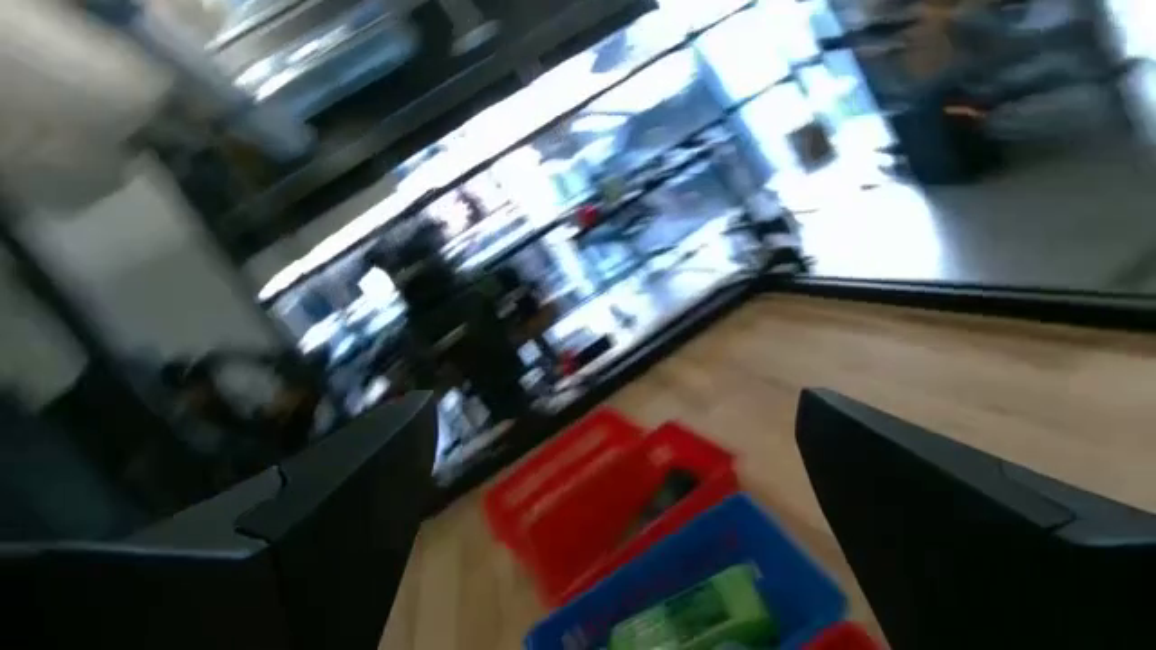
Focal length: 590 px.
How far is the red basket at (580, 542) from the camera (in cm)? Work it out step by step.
Real span: about 17.0 cm
Edges: (528, 566), (714, 445)
Apparent span = sqrt((714 - 528)^2 + (566 - 445)^2) = 222 px
Depth = focal length * real span / apparent span = 590 * 17.0 / 222 = 45.2 cm
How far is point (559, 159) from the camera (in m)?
3.729
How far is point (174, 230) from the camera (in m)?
3.085
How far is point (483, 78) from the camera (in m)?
3.627
